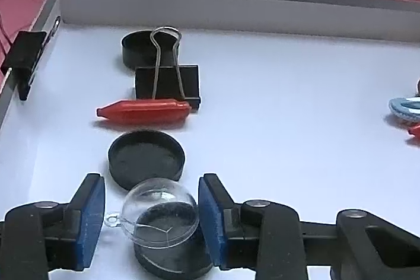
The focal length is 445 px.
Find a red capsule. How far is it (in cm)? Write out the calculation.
Position in the image: (145, 112)
Edge pixels: (96, 114), (190, 112)
Size in the image = √((190 − 96)² + (114 − 112)²) = 94 px
True size ≈ 4.6 cm
Distance = focal length × true size / size in the image = 445 × 4.6 / 94 = 21.8 cm
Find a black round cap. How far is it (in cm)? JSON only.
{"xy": [174, 258], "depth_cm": 14.7}
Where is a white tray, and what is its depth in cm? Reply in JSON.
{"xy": [251, 0], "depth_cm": 29.2}
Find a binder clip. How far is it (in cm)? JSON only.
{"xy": [169, 81], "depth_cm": 23.2}
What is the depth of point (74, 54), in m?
0.27
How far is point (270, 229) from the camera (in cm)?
9.1
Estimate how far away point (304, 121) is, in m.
0.23
